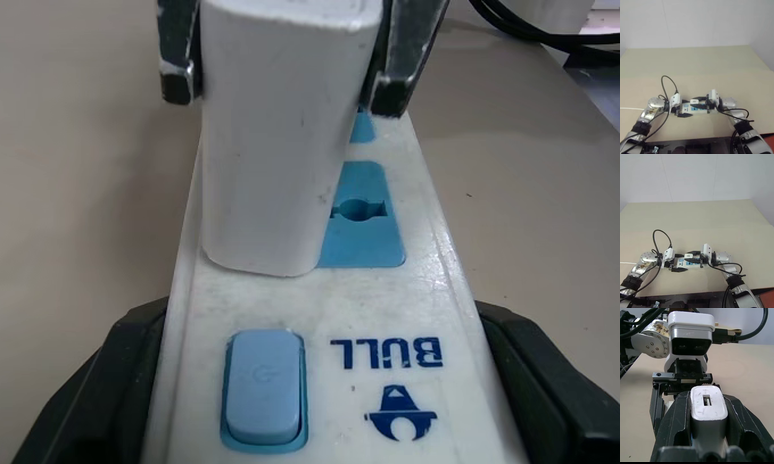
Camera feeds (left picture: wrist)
Query: Looking at this photo, what's the depth of the switch at (264, 387), in inches? A rough figure will do.
Result: approximately 3 in
Query: How far does the power strip at (420, 331) lie from the point of view of this shot, in inches? A rough figure will do.
Result: approximately 3 in
